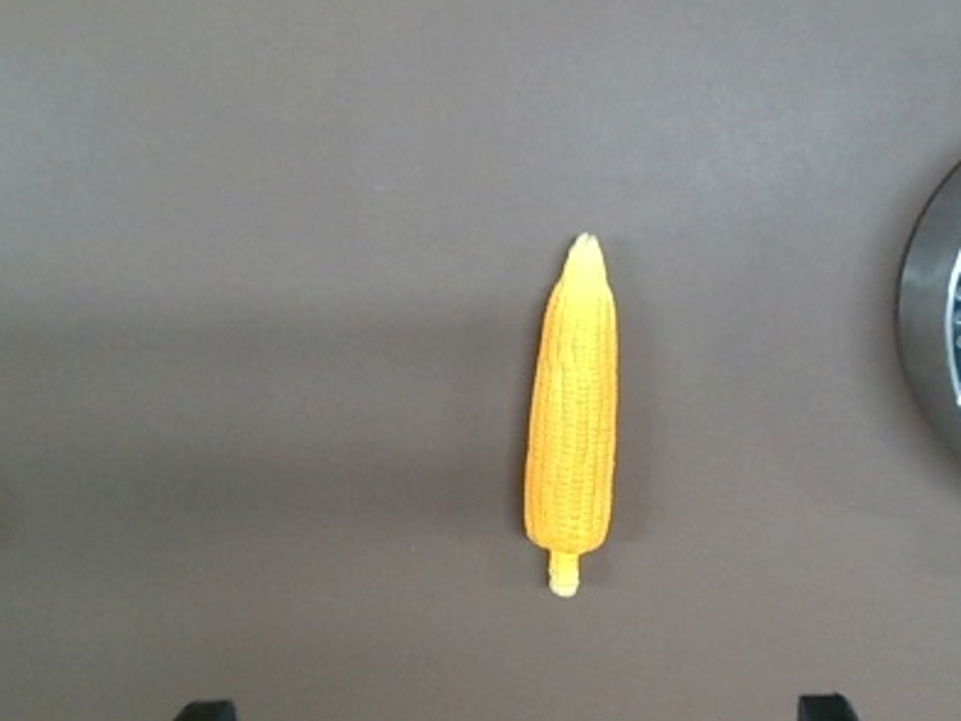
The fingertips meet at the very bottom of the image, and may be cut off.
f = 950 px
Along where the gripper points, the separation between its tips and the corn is 36 cm.
